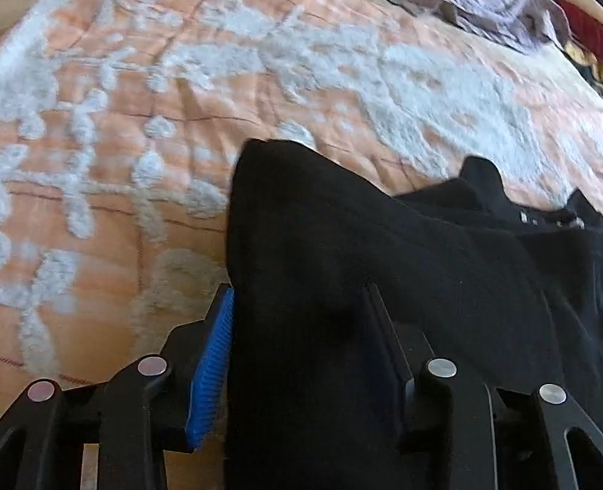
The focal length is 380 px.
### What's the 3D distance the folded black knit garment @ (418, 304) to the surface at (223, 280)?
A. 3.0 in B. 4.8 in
A.

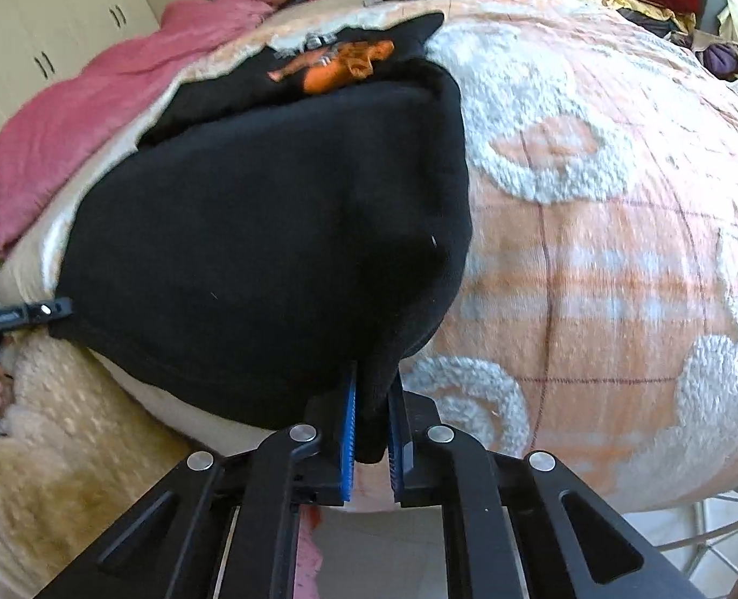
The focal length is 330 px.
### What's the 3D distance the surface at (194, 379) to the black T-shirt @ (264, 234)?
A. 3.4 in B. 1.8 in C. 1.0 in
A.

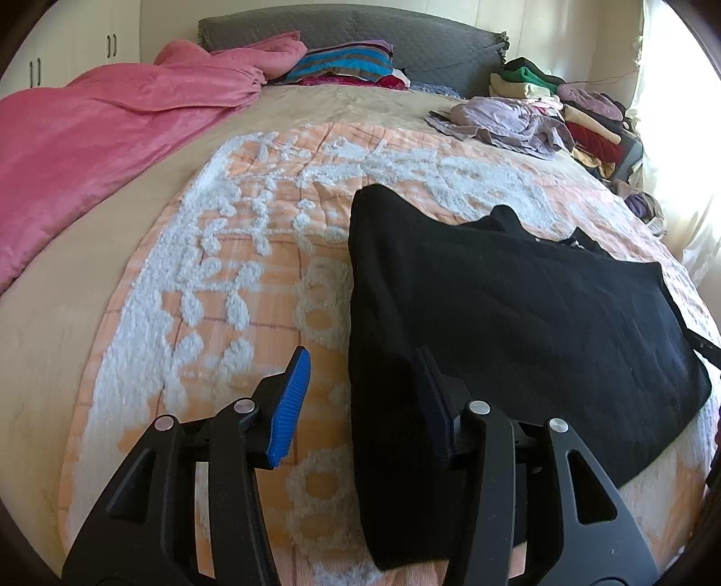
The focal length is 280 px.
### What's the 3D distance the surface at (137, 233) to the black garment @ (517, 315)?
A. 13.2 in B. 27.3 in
A.

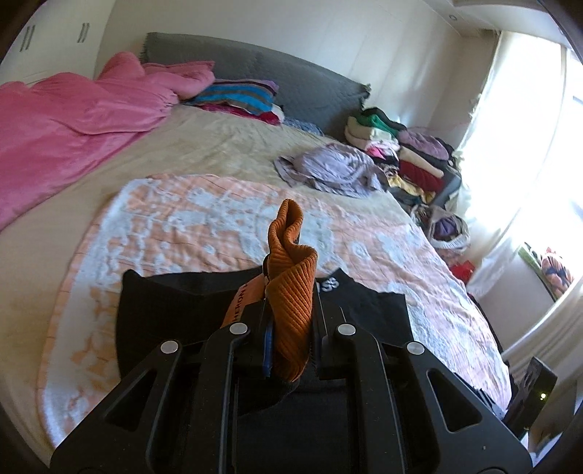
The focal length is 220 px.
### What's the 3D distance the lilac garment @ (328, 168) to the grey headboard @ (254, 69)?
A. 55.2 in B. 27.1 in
A.

